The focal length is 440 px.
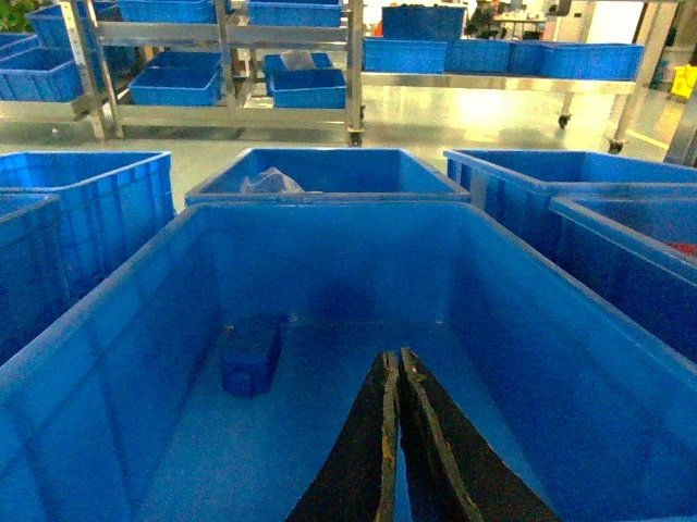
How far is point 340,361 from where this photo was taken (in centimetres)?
48.1

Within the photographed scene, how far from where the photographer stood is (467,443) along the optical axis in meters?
0.071

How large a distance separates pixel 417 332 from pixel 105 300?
35.3 cm

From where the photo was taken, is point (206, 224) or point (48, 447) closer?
point (48, 447)

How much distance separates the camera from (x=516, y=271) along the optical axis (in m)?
0.368

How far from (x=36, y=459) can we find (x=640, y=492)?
0.974ft

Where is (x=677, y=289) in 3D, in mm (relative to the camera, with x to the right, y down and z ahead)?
(251, 14, 345)

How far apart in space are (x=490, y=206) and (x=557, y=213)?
0.713 feet

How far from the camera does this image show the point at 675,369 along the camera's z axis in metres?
0.207

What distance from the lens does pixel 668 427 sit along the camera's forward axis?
20.7 centimetres

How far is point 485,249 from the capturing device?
435 millimetres

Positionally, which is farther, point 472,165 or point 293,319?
point 472,165

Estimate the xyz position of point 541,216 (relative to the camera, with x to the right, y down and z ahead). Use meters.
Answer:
(0.234, -0.070, 0.561)

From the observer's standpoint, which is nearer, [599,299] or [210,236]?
[599,299]

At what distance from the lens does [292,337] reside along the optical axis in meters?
0.522

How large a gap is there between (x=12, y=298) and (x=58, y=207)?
0.422ft

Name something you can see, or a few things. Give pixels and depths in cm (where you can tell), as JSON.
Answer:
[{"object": "blue bin", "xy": [99, 317], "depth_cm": 25.9}, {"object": "large bright-blue plastic crate", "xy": [523, 358]}]

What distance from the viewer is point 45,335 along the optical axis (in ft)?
0.735
